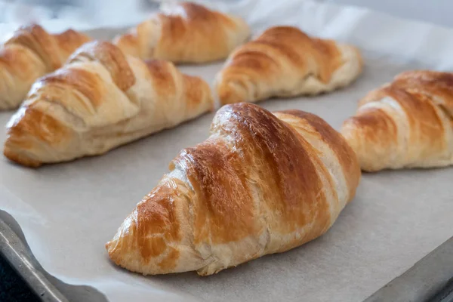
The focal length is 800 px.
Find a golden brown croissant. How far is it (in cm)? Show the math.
Pixel: (241, 193)
Edges: (110, 257), (346, 143)
Apparent size = sqrt((346 - 110)**2 + (257 - 143)**2) = 262 px
Real size ~ 11.0 cm
Depth = focal length * real size / apparent size = 800 * 11.0 / 262 = 33.6 cm
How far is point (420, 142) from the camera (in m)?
0.418
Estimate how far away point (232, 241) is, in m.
0.331
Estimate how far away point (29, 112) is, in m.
0.413
